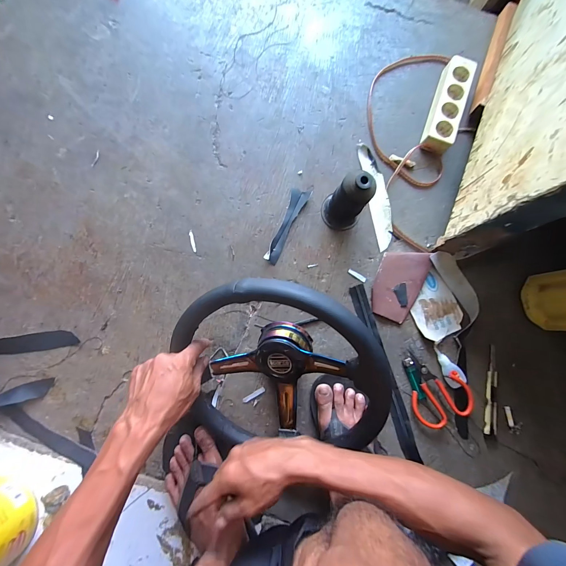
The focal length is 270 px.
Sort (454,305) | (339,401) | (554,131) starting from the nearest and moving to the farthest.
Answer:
1. (554,131)
2. (339,401)
3. (454,305)

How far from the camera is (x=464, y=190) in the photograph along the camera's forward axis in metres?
0.505

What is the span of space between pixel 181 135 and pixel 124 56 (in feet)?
0.705

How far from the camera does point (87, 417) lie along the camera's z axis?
507 mm

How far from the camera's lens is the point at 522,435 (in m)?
0.544

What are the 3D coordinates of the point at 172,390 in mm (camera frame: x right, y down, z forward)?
(-144, 139, 354)

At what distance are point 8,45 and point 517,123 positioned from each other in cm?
96.7

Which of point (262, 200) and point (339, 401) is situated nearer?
point (339, 401)

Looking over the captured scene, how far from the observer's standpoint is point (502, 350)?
546mm

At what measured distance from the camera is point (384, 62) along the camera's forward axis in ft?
1.978

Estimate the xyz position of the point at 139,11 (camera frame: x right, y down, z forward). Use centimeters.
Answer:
(-31.4, -59.4, 59.8)

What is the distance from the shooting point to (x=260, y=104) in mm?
584

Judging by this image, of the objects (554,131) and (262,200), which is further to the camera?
(262,200)

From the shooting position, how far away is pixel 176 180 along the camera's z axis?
554 mm

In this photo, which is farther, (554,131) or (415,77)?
(415,77)

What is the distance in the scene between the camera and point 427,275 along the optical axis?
0.556 m

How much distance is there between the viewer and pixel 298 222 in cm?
56.1

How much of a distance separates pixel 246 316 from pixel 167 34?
629 millimetres

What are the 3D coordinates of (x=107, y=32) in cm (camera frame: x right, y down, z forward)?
(-37.6, -53.6, 58.4)

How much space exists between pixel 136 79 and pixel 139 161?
183mm

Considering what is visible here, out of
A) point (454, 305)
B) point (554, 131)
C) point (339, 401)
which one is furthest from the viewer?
point (454, 305)

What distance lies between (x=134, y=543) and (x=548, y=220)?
82.7 centimetres

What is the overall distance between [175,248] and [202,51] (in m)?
0.435
